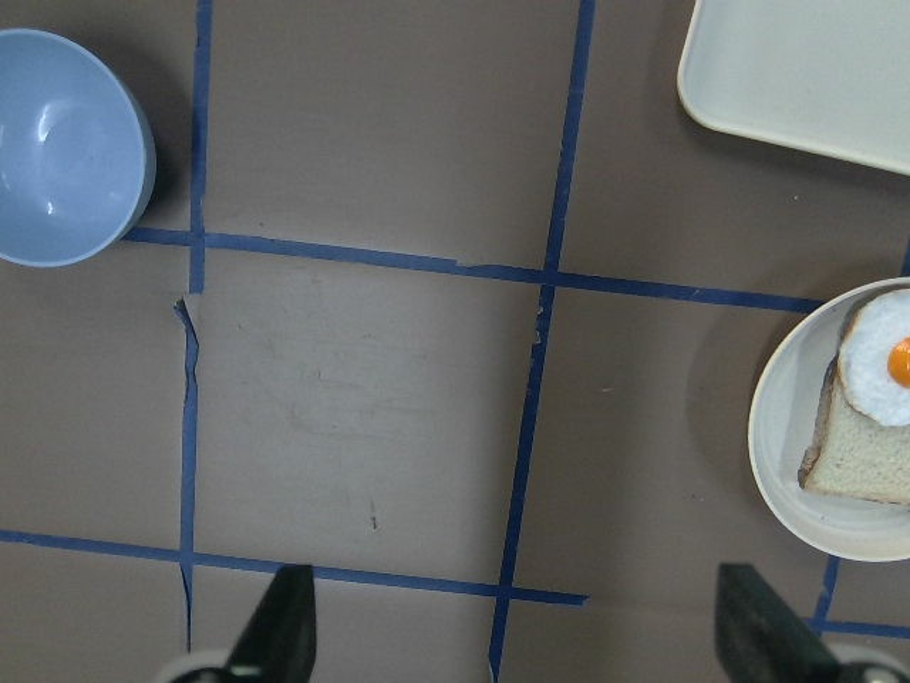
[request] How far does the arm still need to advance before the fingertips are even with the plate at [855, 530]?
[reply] 30.2 centimetres.
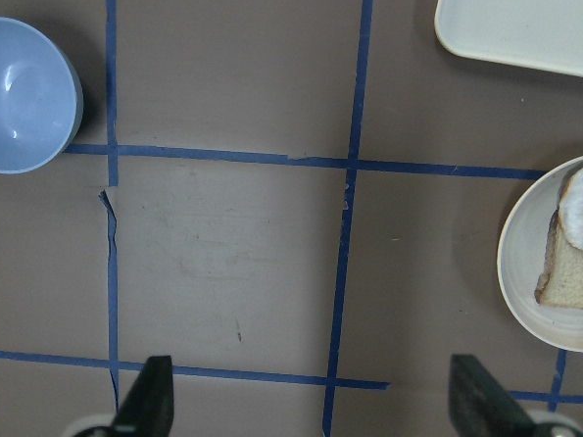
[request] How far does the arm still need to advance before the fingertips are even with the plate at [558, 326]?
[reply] 29.3 centimetres.
